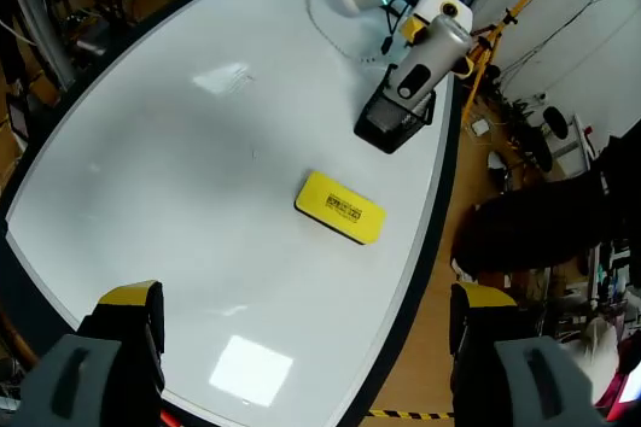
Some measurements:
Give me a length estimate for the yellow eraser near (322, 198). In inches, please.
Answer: 4.2 inches.
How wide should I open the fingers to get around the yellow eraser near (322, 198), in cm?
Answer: 5.1 centimeters.
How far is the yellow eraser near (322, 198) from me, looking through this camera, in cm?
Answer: 30.2 centimeters.
